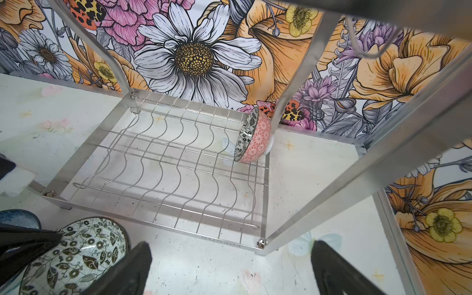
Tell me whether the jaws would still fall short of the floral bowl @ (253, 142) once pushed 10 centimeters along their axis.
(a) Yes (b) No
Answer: a
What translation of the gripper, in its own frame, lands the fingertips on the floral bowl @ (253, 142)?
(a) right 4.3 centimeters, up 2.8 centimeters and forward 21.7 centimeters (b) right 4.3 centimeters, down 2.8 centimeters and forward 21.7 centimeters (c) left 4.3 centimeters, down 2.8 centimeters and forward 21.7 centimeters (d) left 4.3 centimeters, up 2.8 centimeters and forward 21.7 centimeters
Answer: b
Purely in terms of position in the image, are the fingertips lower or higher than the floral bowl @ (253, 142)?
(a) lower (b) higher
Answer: a
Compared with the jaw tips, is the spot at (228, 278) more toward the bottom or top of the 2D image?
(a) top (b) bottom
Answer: b
